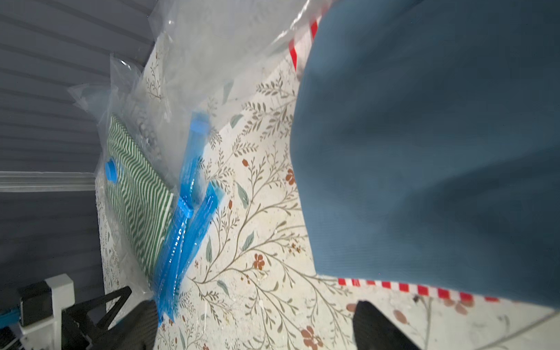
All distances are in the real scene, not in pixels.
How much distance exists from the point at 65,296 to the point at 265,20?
0.348m

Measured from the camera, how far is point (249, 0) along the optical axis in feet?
0.809

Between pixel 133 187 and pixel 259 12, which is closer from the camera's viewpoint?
pixel 259 12

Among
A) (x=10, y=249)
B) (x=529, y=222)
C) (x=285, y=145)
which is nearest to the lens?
(x=529, y=222)

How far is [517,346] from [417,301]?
0.040 metres

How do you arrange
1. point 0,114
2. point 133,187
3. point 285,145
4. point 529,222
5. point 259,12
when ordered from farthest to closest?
point 0,114
point 133,187
point 259,12
point 285,145
point 529,222

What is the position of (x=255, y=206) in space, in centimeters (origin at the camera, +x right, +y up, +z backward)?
(-2.6, -3.1, -23.6)

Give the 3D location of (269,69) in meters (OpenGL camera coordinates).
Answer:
(-0.012, 0.094, -0.227)

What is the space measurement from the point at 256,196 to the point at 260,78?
11.1cm

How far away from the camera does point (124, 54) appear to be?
447 millimetres

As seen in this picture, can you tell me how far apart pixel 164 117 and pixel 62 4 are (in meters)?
0.223

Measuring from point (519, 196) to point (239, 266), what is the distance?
8.66 inches

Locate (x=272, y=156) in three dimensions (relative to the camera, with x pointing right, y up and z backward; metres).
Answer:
(-0.009, 0.016, -0.223)

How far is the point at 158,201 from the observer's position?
1.079ft

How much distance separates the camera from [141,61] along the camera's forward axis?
0.472 m

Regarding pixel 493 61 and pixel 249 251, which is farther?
pixel 249 251

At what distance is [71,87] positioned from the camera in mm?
459

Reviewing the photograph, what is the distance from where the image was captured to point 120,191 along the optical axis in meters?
0.433

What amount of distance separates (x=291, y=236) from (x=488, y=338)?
0.128m

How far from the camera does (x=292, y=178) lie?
0.680ft

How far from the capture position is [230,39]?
0.876ft

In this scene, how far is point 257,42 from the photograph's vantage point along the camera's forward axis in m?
0.238

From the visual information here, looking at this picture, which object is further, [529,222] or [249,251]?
[249,251]
